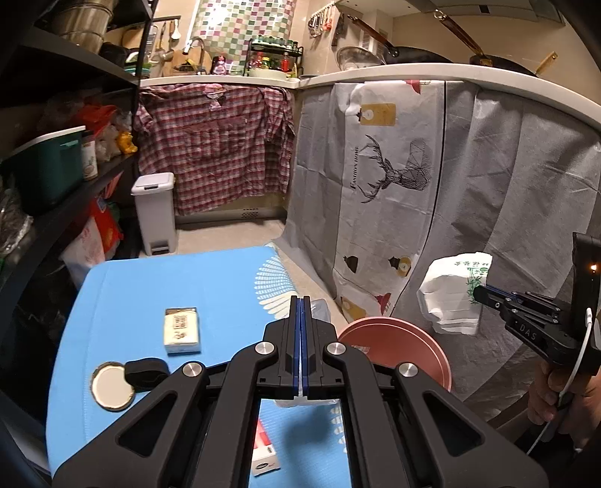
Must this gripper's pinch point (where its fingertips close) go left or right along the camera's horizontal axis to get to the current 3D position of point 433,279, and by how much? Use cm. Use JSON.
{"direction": "right", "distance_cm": 16.7}

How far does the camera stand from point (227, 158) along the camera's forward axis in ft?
3.54

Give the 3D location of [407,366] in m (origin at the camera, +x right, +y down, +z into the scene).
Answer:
(0.036, 0.041, 0.064)

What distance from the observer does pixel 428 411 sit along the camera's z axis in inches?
1.73

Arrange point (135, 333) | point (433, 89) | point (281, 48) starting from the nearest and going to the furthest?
point (135, 333) < point (433, 89) < point (281, 48)

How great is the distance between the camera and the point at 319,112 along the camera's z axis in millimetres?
847

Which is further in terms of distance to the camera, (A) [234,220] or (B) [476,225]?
(A) [234,220]

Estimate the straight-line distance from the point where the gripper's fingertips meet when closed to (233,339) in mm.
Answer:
246

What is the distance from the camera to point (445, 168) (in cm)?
41.1

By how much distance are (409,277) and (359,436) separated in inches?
21.95

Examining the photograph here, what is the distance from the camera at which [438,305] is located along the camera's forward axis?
0.810ft

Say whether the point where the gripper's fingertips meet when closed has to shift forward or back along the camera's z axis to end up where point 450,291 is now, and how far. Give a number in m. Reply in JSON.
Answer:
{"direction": "forward", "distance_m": 0.104}

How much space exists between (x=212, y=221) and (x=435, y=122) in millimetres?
1226

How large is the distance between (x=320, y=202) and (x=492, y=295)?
2.536 ft

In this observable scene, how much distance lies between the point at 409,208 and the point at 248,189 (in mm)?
900

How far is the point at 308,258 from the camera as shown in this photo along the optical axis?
1063 millimetres

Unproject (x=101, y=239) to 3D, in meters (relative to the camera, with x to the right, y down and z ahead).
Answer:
(-0.687, -0.016, 0.578)

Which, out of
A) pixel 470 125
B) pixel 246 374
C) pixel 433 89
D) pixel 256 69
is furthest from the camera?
pixel 256 69

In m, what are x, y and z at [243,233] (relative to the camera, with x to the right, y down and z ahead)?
(-0.317, -0.059, 1.258)

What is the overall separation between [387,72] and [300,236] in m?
0.81

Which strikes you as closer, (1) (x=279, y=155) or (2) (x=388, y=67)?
(2) (x=388, y=67)

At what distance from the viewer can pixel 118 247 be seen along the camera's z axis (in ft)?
2.54

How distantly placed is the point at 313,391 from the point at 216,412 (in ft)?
0.10

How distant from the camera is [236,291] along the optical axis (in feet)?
1.37

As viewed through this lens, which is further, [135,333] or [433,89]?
[433,89]

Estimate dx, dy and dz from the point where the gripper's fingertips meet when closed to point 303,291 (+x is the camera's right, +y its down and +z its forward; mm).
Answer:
(9, 152, 785)

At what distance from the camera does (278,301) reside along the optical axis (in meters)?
0.41
